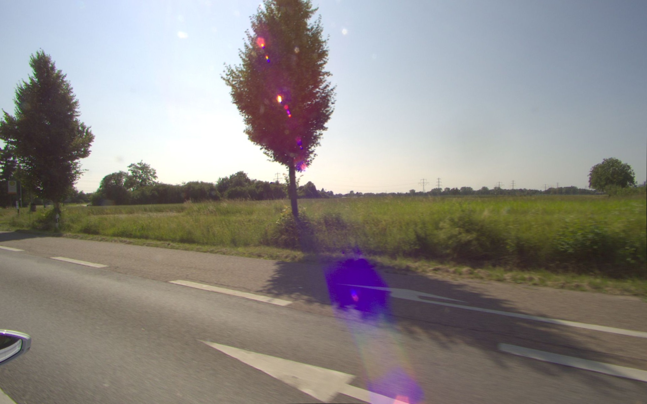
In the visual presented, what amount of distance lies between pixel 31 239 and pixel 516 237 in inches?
766

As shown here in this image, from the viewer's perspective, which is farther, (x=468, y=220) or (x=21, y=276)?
(x=468, y=220)

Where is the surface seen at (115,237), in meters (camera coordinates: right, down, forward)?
(-9.68, 1.30, 15.39)

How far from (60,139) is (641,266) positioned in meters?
29.9

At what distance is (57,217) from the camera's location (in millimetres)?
23027

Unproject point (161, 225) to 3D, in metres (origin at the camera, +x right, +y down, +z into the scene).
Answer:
(-8.27, 0.83, 16.87)

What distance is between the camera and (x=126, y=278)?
711 centimetres

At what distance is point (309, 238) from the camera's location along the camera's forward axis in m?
11.8

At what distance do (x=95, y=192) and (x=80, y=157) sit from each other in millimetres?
67814

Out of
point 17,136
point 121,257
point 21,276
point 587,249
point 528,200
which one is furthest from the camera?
point 17,136

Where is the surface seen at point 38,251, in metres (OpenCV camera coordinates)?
(-9.80, 1.42, 11.36)

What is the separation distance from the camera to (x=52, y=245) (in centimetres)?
1314

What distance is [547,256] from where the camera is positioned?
843cm

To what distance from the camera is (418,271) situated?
8246 mm

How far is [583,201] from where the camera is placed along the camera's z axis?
1400cm

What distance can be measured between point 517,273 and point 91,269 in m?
10.3

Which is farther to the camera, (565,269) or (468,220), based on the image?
(468,220)

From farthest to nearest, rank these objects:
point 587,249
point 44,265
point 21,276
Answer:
point 44,265, point 587,249, point 21,276

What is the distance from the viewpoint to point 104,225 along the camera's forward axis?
63.2 feet

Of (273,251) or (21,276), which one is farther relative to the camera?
(273,251)

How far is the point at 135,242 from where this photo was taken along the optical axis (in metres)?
13.9

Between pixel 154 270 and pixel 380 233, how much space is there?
6.86 m

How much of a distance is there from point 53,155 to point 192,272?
2272cm
